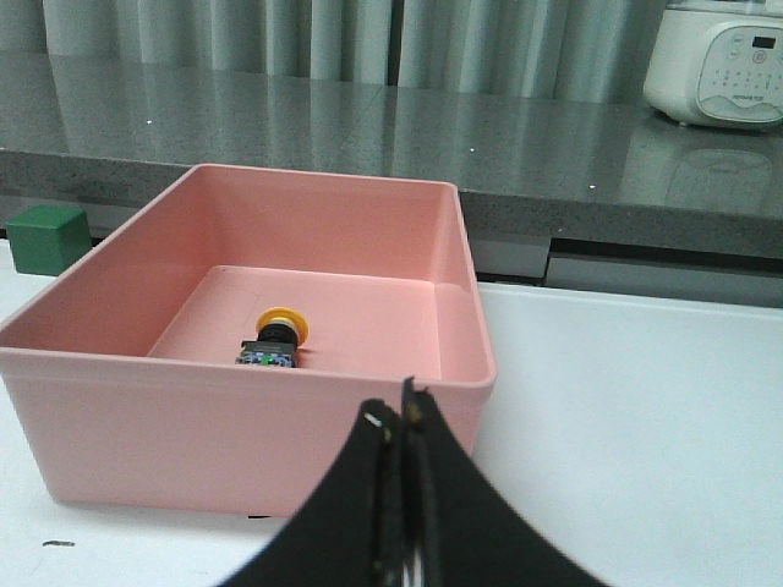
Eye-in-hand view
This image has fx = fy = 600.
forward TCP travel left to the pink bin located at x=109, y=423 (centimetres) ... 15
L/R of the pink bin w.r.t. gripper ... left
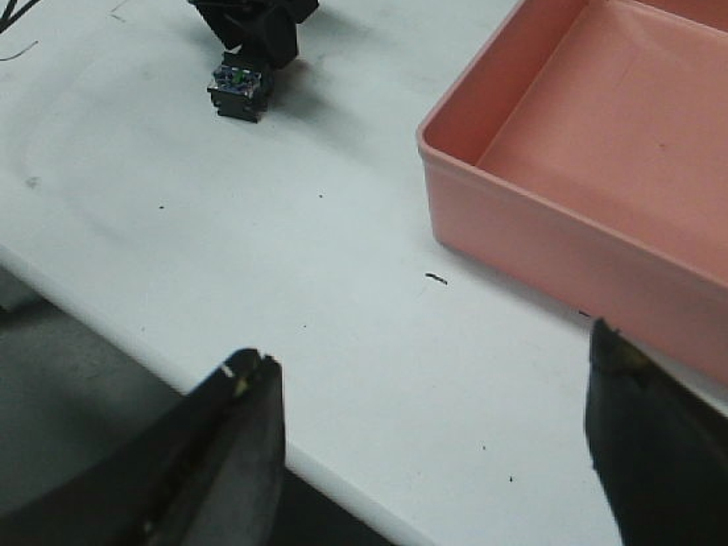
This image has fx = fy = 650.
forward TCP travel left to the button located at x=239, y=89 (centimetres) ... 37
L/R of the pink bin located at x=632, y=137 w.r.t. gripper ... right
